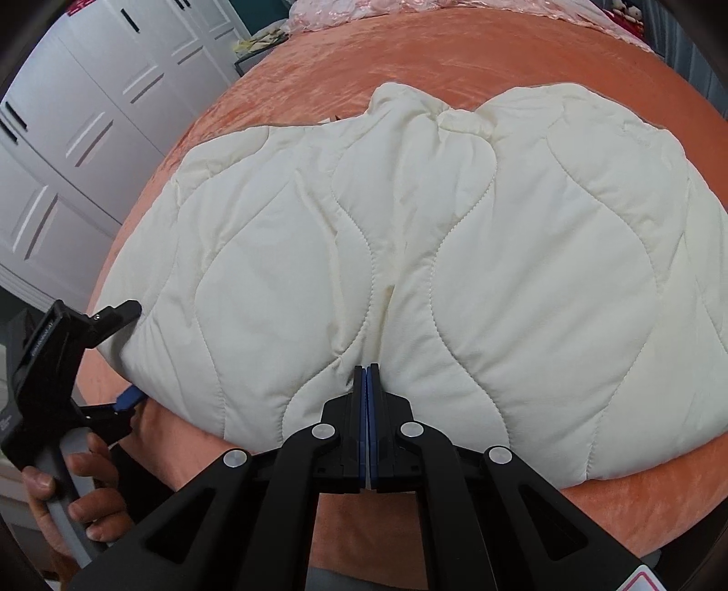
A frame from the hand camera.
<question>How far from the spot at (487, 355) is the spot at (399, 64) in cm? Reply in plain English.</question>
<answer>The Euclidean distance from the spot at (399, 64) to the spot at (487, 355) measures 48.9 centimetres.</answer>
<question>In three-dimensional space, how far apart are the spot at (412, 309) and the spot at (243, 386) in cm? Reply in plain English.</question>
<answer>The distance of the spot at (412, 309) from the spot at (243, 386) is about 9.0 centimetres.</answer>
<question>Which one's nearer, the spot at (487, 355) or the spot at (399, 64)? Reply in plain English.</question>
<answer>Looking at the spot at (487, 355) and the spot at (399, 64), what sits nearer the lens is the spot at (487, 355).</answer>
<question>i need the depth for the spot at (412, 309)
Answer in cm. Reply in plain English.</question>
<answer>The estimated depth of the spot at (412, 309) from the camera is 11.6 centimetres.</answer>
